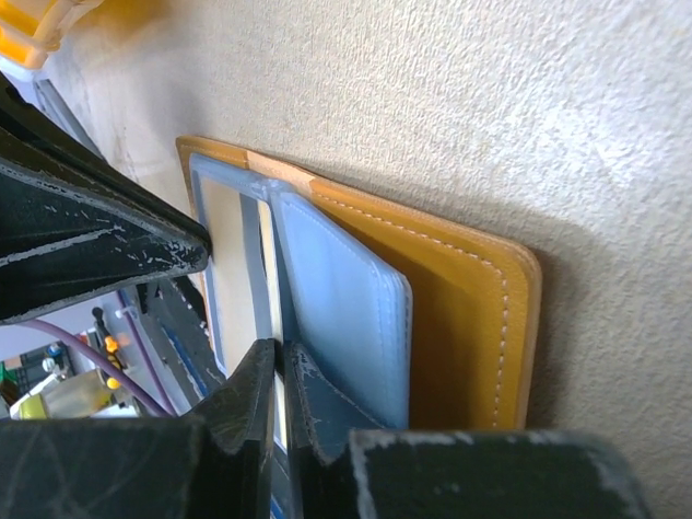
I need to know whether the tan-orange leather-like card holder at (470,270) is less than 7 inches from the hand's fingertips.
yes

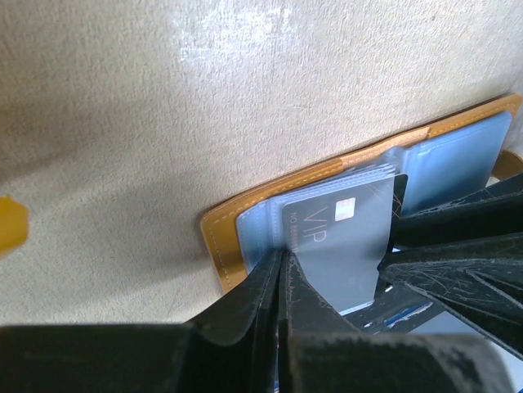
I need to know whether the tan-orange leather-like card holder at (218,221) is less than 0.7 inches from the hand's fingertips.
no

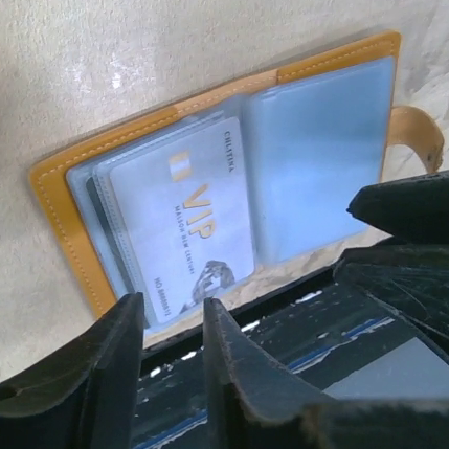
I need to know whether the card holder at (289,91) is less than 2 inches from the hand's fingertips.
no

